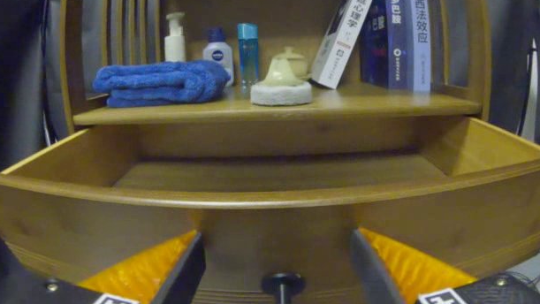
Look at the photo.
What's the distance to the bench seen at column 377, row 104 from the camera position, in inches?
12.8 in.
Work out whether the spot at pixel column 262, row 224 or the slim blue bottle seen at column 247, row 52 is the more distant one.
The slim blue bottle seen at column 247, row 52.
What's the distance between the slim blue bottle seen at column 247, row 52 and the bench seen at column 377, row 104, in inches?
12.2 in.
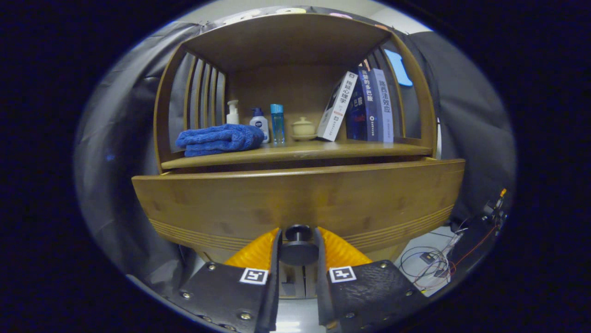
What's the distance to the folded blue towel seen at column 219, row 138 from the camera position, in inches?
9.9 in.
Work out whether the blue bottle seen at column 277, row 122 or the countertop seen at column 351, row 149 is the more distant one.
The blue bottle.
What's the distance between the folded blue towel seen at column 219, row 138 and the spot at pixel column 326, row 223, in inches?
9.6 in.
